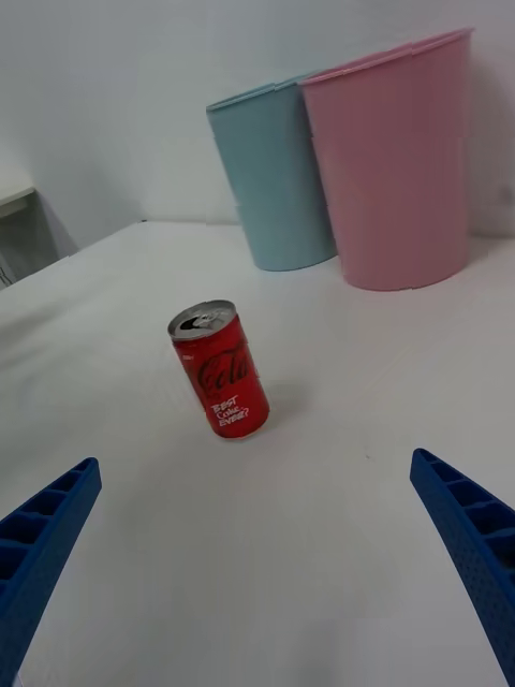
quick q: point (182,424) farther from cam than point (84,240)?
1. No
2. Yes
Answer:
1
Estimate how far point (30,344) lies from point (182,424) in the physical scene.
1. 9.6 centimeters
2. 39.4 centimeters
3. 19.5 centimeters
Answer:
2
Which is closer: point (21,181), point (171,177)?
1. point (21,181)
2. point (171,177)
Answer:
2
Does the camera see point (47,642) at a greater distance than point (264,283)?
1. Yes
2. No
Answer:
2
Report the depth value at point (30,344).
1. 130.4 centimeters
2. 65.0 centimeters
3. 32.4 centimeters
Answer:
2
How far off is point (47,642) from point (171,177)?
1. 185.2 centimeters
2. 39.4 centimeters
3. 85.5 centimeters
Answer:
3
